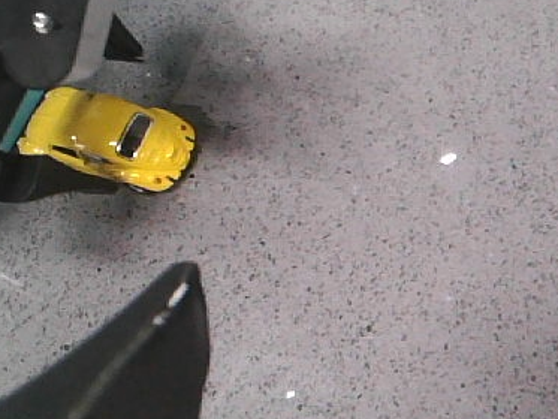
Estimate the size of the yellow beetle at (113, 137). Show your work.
Actual size ≈ 9.7 cm
Opposite edges: (35, 113), (189, 162)
Size in pixels = √((189 − 35)² + (162 − 113)²) = 162 px
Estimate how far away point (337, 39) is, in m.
0.440
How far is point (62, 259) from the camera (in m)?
0.409
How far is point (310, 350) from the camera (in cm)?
35.3
